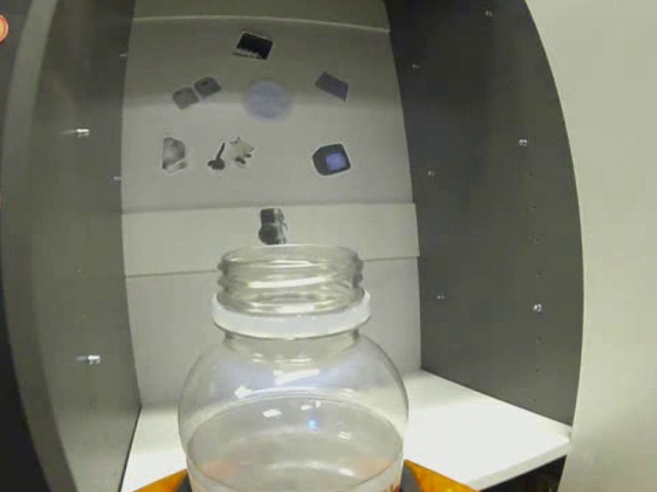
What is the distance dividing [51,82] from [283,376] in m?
0.199

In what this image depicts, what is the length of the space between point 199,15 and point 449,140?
36.9 centimetres

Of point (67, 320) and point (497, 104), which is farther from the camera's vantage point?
point (497, 104)

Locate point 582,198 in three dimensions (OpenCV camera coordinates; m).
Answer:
(0.187, -0.042, 0.283)

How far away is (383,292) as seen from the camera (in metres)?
0.532

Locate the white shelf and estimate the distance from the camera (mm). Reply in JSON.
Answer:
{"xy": [480, 433], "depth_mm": 315}

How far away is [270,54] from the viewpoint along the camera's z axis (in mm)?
522

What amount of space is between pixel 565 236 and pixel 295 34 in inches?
17.66

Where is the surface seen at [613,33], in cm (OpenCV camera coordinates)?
(19.7, -16.6, 21.8)

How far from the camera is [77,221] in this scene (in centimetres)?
24.4

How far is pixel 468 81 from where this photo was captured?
42.1 centimetres

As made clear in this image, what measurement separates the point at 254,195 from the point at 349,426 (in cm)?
42.5

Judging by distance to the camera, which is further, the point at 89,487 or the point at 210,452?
the point at 89,487

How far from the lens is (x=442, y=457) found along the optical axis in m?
0.281

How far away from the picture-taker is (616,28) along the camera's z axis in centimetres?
21.4

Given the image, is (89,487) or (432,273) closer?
(89,487)

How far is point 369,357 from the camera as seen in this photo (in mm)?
116

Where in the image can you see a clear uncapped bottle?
(294, 432)

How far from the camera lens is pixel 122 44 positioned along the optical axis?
41.1cm
